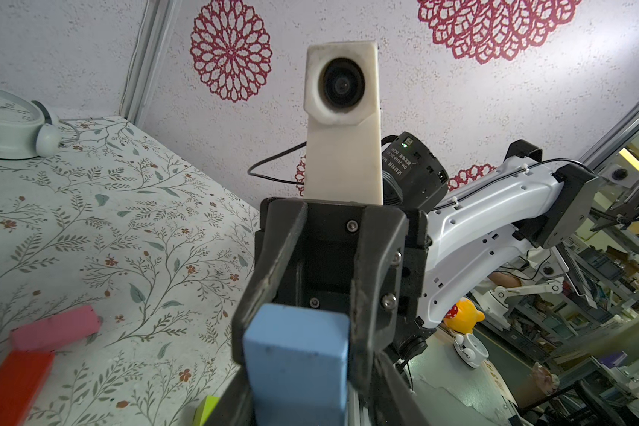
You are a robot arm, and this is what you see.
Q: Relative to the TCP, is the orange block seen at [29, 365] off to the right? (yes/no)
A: No.
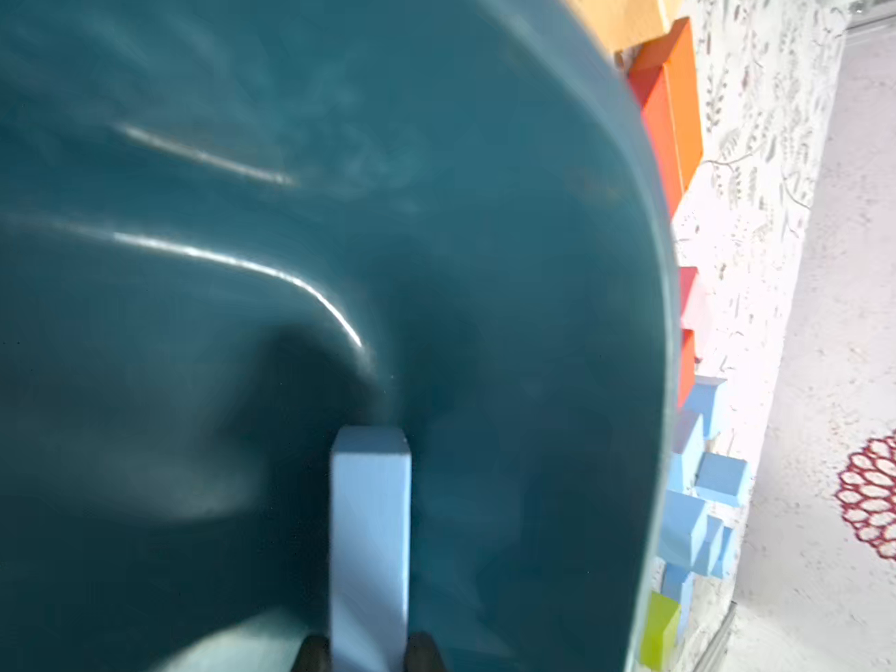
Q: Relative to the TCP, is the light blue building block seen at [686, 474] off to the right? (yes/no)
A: Yes.
